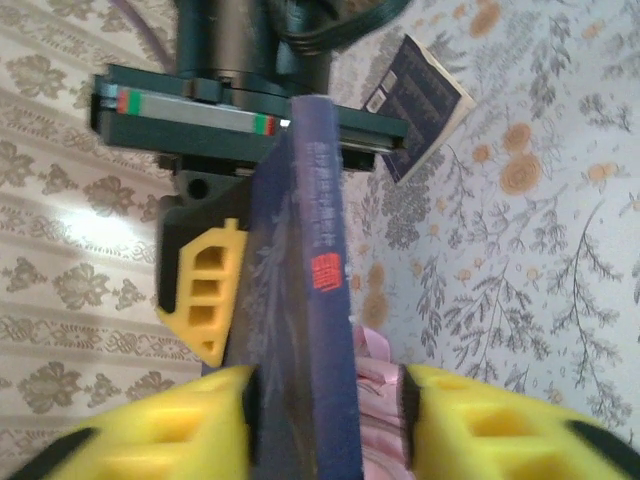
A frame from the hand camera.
<question>In the actual world, pixel (x=432, y=306) is how far from pixel (x=414, y=425)?
A. 0.199 metres
B. 0.558 metres
C. 0.119 metres
D. 0.333 metres</question>
<answer>D</answer>
<question>How far does pixel (x=363, y=396) lie from the point of view of this shot?
A. 0.229 metres
B. 0.354 metres</question>
<answer>B</answer>
<question>Tell me which of pixel (x=162, y=353) and pixel (x=432, y=306) sits nearer to the lens.
A. pixel (x=432, y=306)
B. pixel (x=162, y=353)</question>
<answer>A</answer>
<question>Estimate the camera's range to pixel (x=580, y=291).
A. 0.292 metres
B. 0.068 metres
C. 0.141 metres</question>
<answer>A</answer>
